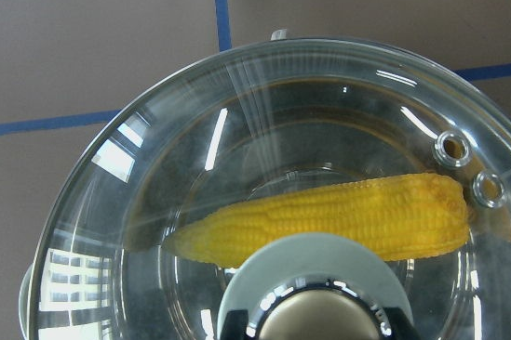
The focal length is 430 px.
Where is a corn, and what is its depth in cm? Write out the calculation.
Position in the image: (410, 215)
Endpoints: (165, 240), (466, 210)
Span in pixels = sqrt((466 - 165)^2 + (240 - 210)^2) = 302 px
Real span ≈ 16.5 cm
Depth = focal length * real span / span in pixels = 430 * 16.5 / 302 = 23.5 cm
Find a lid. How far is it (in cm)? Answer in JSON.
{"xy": [277, 117], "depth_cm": 23.9}
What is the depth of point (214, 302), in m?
0.25
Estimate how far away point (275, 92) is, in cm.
22.5
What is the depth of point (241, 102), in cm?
22.5
